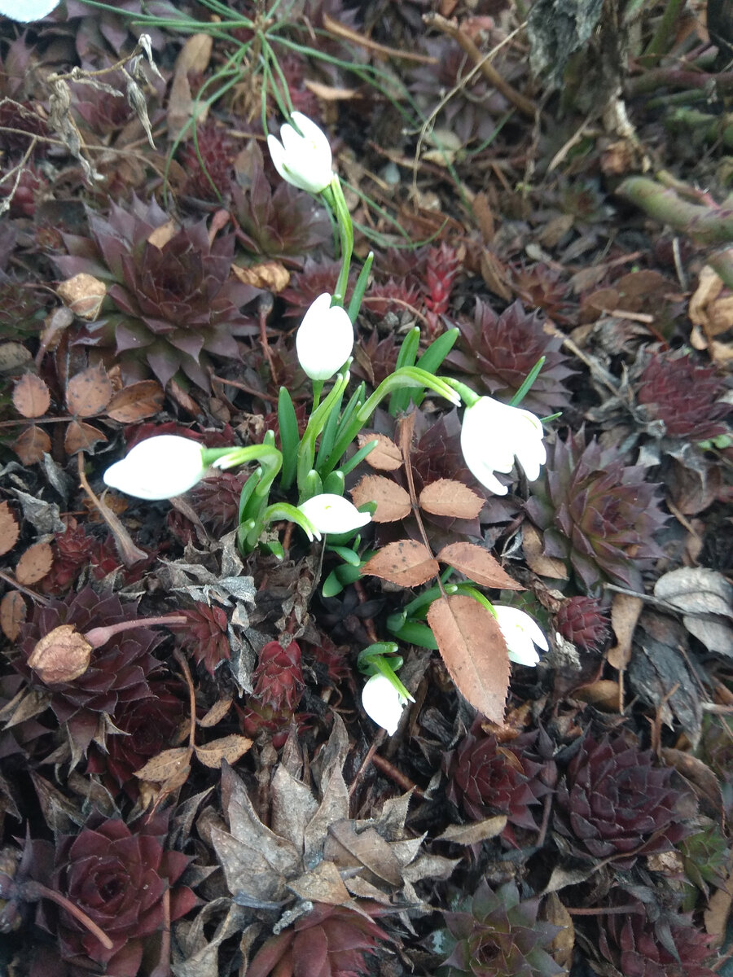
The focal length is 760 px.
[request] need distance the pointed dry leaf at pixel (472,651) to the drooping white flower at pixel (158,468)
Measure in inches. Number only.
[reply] 3.4
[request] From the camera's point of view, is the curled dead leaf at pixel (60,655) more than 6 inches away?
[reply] Yep.
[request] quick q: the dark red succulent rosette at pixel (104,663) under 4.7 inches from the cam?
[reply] Nope.
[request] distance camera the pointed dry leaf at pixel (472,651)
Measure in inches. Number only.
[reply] 7.4
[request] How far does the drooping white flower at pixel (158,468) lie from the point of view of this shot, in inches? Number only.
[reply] 6.7
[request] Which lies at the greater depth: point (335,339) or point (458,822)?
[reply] point (458,822)
